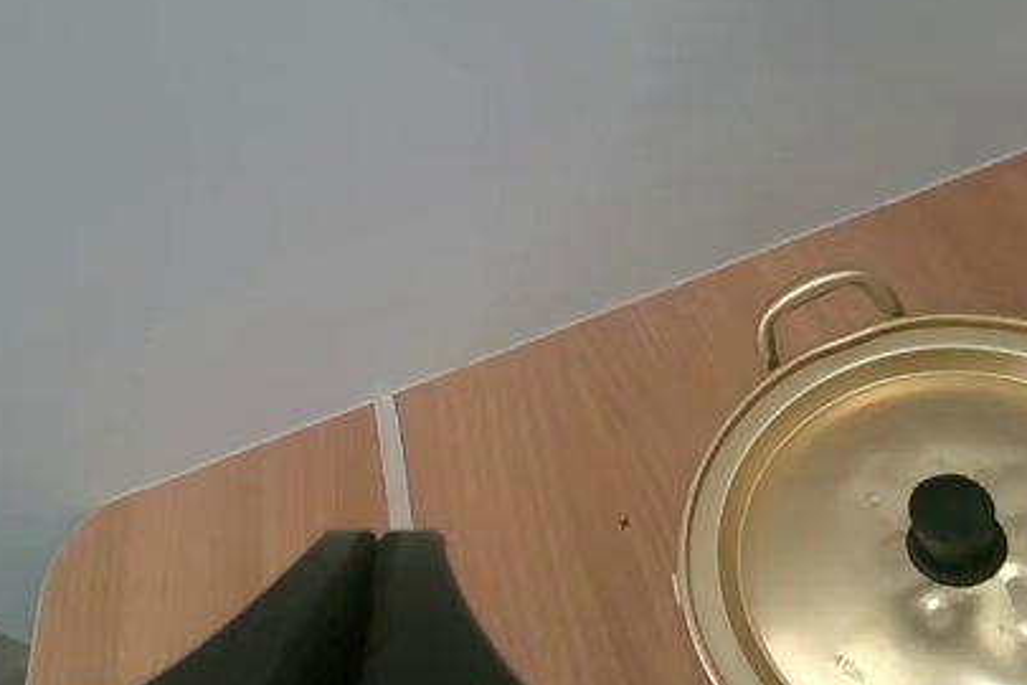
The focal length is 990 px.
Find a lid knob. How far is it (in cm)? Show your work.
Location: (957, 541)
Edges: (909, 530), (1002, 530)
Apparent span = 1002 - 909 = 93 px
Real span ≈ 2.5 cm
Depth = focal length × real span / apparent span = 990 × 2.5 / 93 = 26.6 cm
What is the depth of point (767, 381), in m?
0.355
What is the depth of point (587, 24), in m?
0.380
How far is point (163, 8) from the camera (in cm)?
34.8
